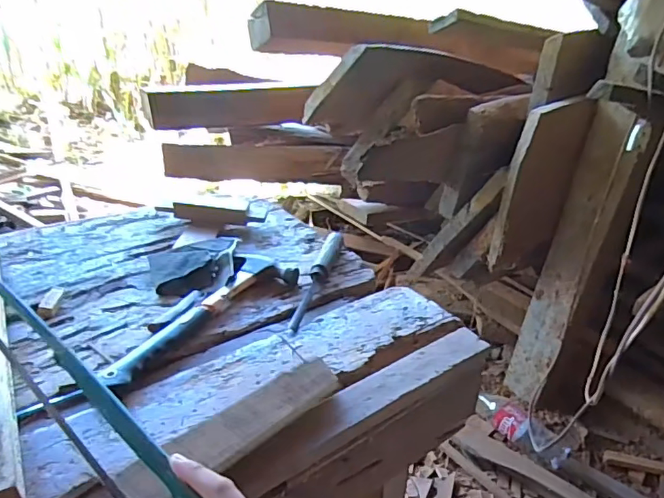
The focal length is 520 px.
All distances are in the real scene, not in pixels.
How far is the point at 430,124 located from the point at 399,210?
376 mm

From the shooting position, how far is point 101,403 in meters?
0.399

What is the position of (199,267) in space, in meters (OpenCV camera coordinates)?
(-0.195, 0.032, 0.784)

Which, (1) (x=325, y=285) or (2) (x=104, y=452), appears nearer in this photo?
(2) (x=104, y=452)

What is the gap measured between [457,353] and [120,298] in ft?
1.567

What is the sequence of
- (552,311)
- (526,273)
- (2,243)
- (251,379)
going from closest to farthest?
(251,379), (2,243), (552,311), (526,273)

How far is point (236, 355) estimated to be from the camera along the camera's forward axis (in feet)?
2.109

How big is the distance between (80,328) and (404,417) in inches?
16.96

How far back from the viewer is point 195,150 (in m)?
1.884

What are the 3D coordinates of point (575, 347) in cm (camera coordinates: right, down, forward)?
(65.9, 26.8, 134.1)

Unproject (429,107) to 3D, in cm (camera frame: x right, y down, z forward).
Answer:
(23.2, -32.0, 127.2)

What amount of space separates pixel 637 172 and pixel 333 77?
74.0cm

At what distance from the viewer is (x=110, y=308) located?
726mm

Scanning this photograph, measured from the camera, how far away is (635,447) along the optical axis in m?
1.421

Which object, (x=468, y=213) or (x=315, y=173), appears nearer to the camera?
(x=468, y=213)

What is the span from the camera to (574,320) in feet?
4.354

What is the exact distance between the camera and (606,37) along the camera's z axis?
1153 millimetres

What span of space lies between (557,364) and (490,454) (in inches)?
12.24

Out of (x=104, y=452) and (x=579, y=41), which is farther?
(x=579, y=41)

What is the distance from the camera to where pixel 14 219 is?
178.0cm

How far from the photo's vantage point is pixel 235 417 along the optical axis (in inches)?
19.85

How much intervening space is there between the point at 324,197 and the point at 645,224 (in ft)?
6.152

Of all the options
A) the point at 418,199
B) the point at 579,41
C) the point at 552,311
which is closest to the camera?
the point at 579,41
